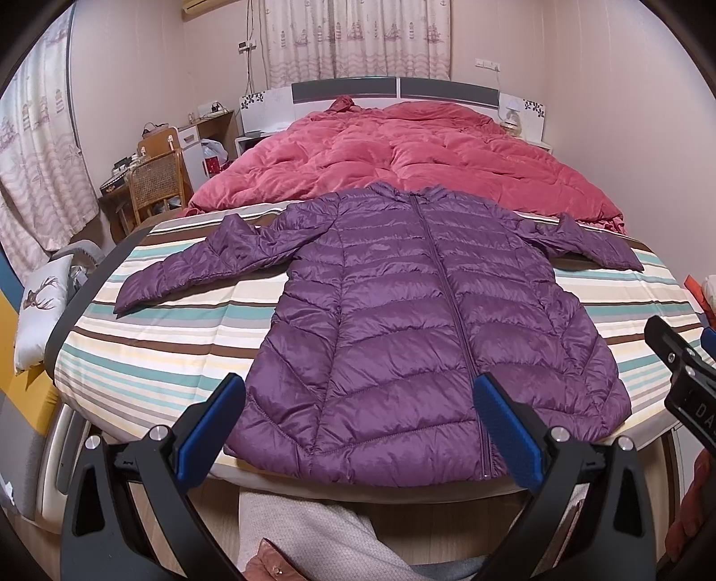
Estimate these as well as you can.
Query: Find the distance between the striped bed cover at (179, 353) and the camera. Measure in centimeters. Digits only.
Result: 31.2
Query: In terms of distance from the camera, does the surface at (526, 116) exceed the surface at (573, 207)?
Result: yes
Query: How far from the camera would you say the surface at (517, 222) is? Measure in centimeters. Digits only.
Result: 46.9
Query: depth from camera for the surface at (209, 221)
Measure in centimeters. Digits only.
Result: 58.6
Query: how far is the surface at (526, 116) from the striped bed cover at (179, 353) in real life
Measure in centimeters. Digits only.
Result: 290.2
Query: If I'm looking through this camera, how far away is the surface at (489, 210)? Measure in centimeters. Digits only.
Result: 49.0
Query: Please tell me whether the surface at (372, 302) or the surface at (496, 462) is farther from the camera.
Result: surface at (372, 302)
